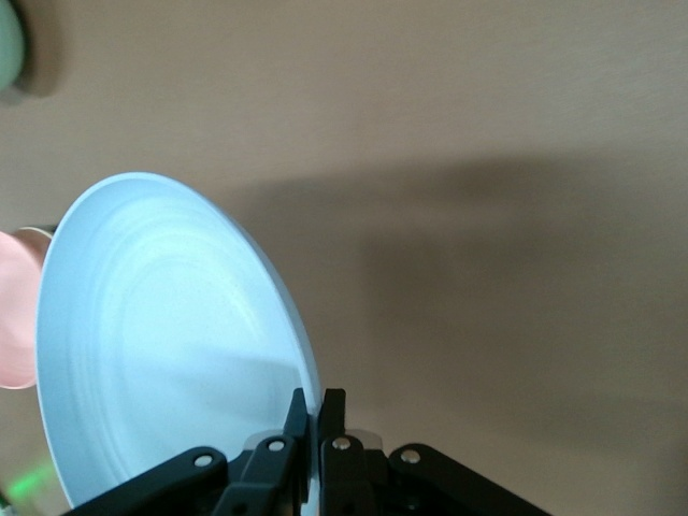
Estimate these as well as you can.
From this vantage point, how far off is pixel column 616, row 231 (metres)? ~0.252 m
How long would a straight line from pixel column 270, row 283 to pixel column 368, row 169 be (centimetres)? ~18.3 cm
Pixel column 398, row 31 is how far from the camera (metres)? ~0.277 m
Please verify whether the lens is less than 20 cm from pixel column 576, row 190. no
